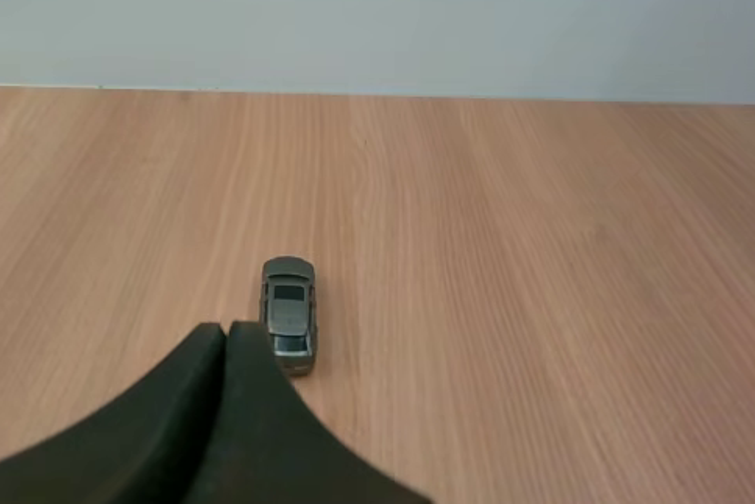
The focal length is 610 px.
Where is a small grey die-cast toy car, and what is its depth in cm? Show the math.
Pixel: (286, 286)
Edge pixels: (261, 317), (315, 314)
Size in the image = √((315 - 261)² + (317 - 314)²) = 54 px
Actual size ≈ 2.4 cm
Distance = focal length × actual size / size in the image = 610 × 2.4 / 54 = 27.1 cm
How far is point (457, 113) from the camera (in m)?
0.465
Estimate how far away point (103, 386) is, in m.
0.261
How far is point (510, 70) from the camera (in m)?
0.473
